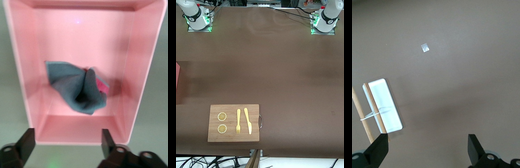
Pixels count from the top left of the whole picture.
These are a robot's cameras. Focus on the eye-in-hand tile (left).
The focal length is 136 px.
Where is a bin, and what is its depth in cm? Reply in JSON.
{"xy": [20, 70], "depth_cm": 25.5}
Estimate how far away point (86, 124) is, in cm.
39.6
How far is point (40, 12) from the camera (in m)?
0.293
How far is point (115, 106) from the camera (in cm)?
41.1
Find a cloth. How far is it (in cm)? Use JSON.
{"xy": [77, 89], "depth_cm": 32.0}
